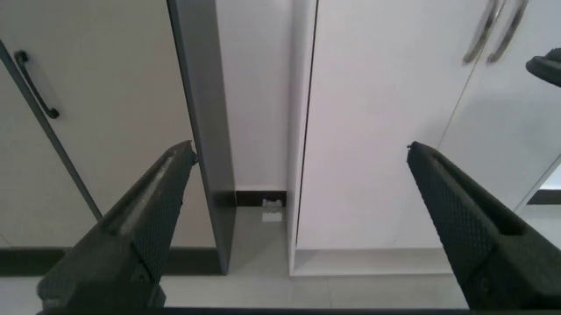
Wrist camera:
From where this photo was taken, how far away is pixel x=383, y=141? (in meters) 0.496
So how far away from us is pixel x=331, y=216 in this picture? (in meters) 0.614
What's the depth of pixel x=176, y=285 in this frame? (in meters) 0.731
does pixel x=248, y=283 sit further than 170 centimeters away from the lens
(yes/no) No.
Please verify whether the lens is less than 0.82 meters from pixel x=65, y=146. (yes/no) Yes.
